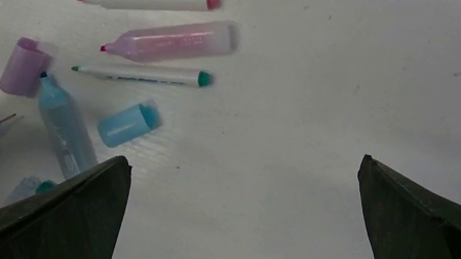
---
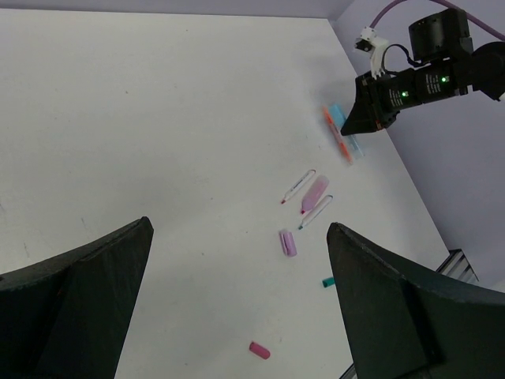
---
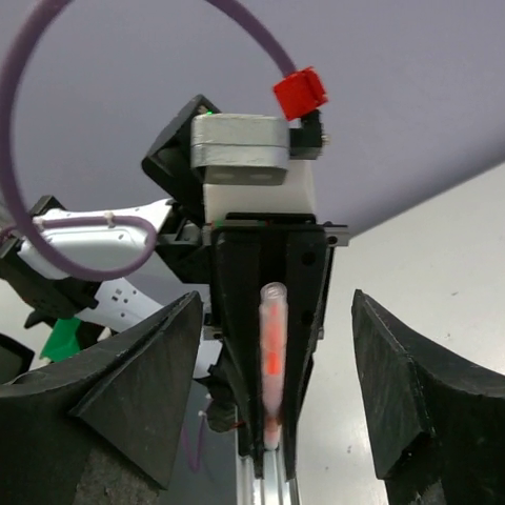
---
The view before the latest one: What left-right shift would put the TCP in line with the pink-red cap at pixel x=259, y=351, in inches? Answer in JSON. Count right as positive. {"right_in": 0.7}
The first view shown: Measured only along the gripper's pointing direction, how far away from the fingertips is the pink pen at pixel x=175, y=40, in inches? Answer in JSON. {"answer_in": 6.5}
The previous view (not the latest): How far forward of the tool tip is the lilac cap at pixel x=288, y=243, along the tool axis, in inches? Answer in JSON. {"answer_in": 7.2}
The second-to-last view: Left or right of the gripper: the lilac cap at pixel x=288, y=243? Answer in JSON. {"answer": "right"}
